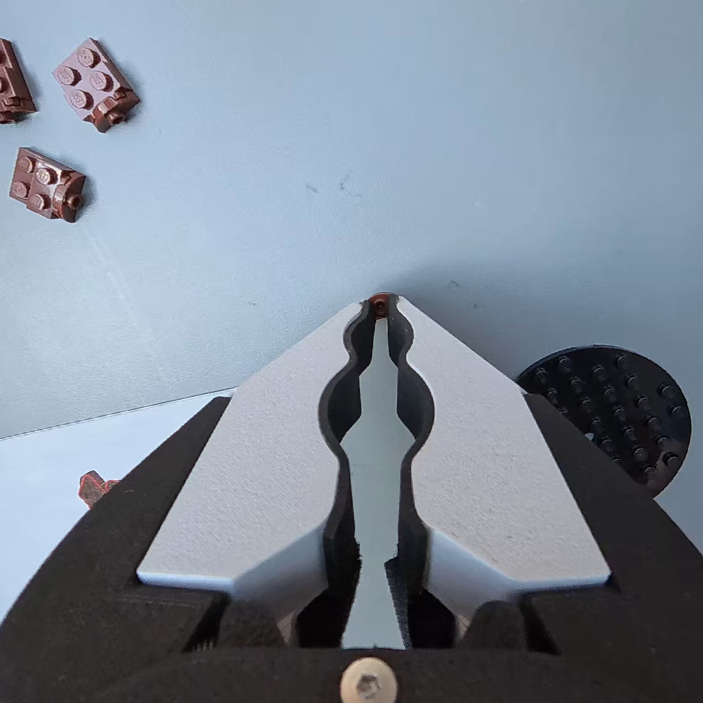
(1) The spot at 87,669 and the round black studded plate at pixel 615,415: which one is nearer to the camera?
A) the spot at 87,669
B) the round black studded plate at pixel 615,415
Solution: A)
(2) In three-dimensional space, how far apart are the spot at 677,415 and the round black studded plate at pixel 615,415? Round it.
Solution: 2 cm
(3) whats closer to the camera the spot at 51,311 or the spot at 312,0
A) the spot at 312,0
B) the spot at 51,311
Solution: A)
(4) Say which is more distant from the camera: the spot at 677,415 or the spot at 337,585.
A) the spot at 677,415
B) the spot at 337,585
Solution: B)
